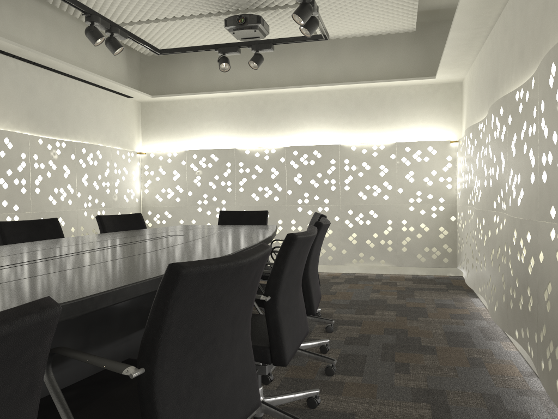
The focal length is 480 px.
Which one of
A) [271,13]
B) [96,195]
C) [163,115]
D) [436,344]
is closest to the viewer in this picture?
[436,344]

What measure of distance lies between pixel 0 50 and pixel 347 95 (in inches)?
130

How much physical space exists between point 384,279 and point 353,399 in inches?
116

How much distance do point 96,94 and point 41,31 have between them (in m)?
0.89

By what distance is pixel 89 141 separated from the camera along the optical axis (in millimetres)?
4920

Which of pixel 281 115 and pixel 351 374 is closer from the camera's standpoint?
pixel 351 374

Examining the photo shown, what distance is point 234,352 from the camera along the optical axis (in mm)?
1194

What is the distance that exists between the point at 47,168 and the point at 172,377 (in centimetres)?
381

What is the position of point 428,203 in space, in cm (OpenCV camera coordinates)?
(155, -6, 502)

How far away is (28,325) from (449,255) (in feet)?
15.9

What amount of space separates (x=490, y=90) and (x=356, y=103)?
6.42ft

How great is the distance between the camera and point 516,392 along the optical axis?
2.13m

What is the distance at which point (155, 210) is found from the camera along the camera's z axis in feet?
18.8

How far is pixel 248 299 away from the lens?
1.24m

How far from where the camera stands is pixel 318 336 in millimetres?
3002

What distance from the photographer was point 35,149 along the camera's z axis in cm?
412

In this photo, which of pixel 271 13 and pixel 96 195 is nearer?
pixel 271 13

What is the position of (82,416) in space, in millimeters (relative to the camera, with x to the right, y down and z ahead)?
(-450, 472, 1104)

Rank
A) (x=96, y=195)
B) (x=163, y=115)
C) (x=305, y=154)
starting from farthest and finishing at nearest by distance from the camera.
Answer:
(x=163, y=115)
(x=305, y=154)
(x=96, y=195)

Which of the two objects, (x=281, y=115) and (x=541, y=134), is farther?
(x=281, y=115)

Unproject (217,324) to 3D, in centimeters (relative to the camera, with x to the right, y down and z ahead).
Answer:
(-14, 26, 108)

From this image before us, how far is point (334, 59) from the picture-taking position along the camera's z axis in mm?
5321

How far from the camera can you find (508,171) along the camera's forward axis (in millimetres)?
2587
